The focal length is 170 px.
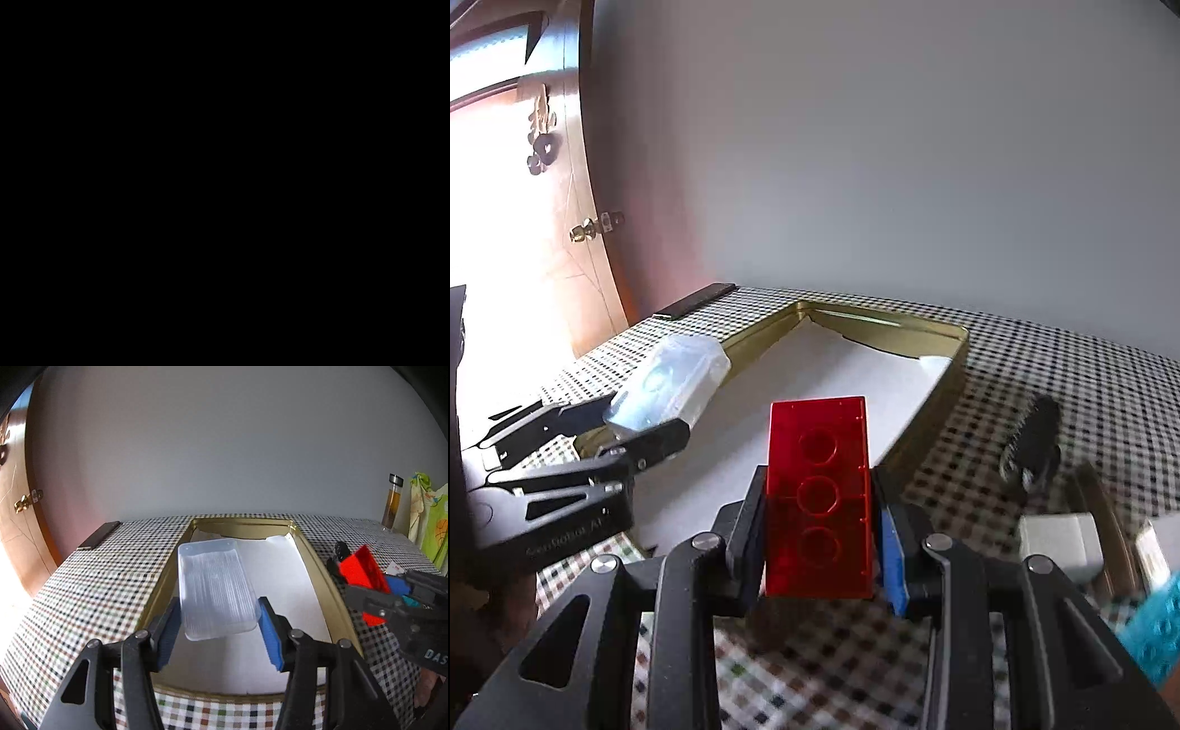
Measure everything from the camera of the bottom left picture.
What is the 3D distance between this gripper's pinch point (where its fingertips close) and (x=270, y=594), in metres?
0.10

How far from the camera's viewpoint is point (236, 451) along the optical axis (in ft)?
1.26

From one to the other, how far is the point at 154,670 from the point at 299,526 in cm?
42.3

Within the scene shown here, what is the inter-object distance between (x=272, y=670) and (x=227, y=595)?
0.303 ft

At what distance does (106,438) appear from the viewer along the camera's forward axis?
0.34m

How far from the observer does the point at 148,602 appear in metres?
0.15

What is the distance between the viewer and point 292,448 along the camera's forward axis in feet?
1.20

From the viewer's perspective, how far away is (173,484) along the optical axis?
437 mm

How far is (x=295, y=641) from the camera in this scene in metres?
0.07

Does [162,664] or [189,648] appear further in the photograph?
[189,648]

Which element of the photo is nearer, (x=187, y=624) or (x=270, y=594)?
(x=187, y=624)

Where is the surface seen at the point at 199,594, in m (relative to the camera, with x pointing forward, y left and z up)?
(0.111, 0.013, -0.025)

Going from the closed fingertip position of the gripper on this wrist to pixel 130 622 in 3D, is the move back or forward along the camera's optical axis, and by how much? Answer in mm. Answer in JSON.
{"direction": "forward", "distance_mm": 50}

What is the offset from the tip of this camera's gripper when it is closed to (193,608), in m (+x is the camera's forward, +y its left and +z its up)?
(-0.027, 0.016, 0.002)

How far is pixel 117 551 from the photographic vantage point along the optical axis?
326mm

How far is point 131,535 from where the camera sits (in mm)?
385

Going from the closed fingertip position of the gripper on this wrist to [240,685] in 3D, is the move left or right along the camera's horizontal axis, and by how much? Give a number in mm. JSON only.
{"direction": "right", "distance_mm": 19}

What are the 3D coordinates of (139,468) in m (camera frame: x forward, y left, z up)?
(0.407, 0.229, 0.255)

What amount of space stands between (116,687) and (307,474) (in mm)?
589

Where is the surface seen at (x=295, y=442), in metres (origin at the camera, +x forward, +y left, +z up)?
(0.353, -0.209, 0.312)

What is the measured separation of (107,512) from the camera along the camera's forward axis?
1.571 ft

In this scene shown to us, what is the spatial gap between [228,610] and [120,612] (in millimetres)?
169

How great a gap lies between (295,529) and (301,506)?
0.764 ft

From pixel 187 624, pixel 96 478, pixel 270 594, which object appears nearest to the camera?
pixel 187 624

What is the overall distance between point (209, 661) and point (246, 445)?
1.507 feet

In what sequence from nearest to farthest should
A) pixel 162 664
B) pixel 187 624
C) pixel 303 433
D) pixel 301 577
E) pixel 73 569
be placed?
pixel 162 664 < pixel 187 624 < pixel 301 577 < pixel 73 569 < pixel 303 433

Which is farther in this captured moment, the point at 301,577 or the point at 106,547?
the point at 106,547
